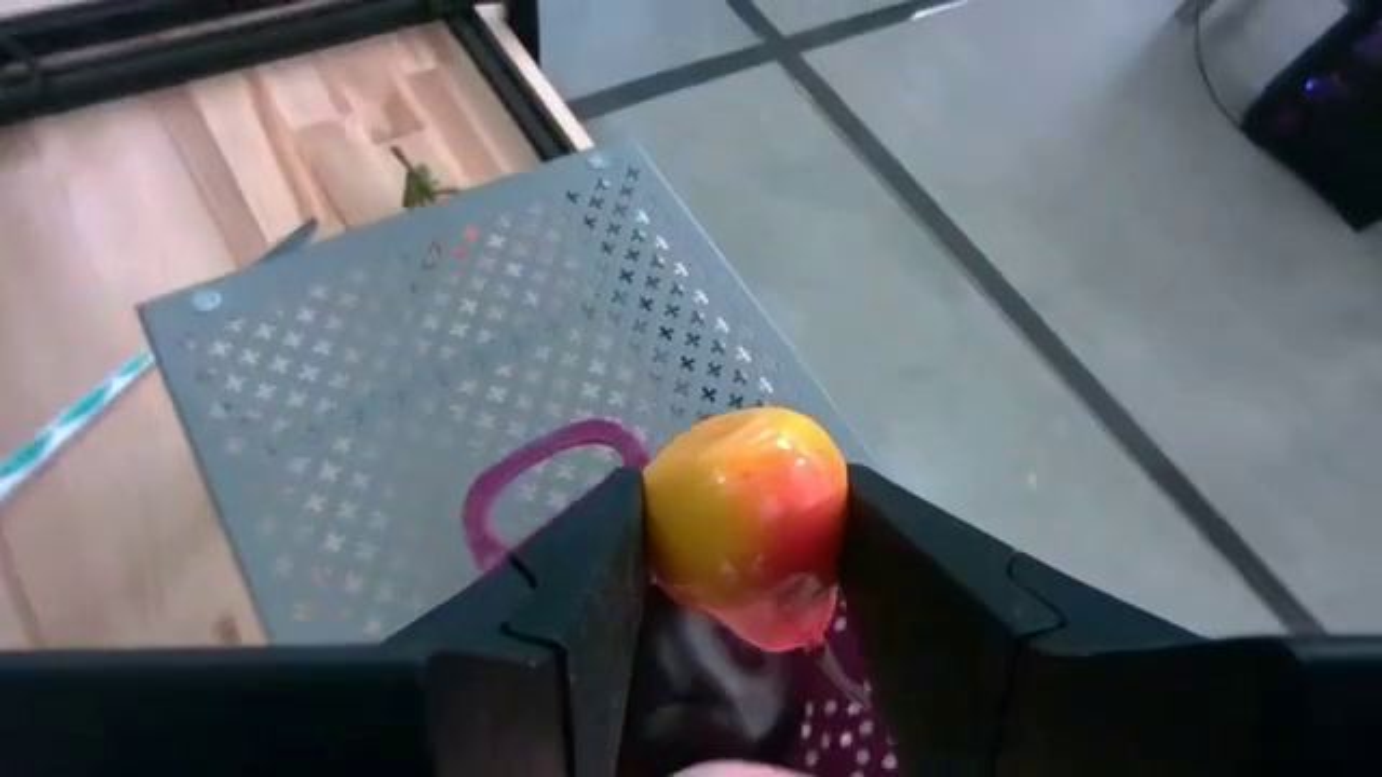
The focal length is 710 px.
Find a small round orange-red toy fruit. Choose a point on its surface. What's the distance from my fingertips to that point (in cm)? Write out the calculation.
Where the fingertips would meet: at (756, 504), depth ≈ 10.9 cm
Small round orange-red toy fruit: at (743, 519), depth ≈ 8.9 cm
Ahead = object depth − fingertip depth = 8.9 − 10.9 = -2.0 cm
Right of the fingertips ≈ -0.4 cm
Down from the fingertips ≈ -0.2 cm
Straight-line distance = √(ahead² + right² + down²) = √((-2.0)² + (-0.4)² + (-0.2)²) = 2.0 cm
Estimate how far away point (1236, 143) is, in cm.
205.2
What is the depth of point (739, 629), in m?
0.095
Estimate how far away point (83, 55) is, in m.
0.457
